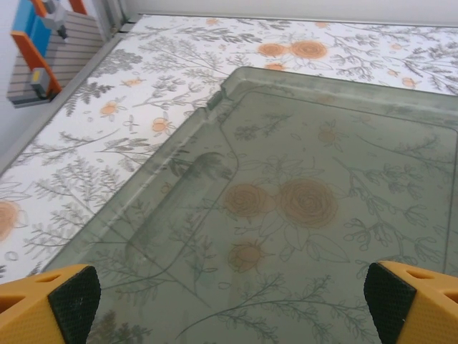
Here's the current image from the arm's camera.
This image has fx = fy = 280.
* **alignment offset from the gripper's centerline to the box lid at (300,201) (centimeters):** right 4.8, down 2.7
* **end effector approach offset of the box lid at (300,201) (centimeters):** 9.4
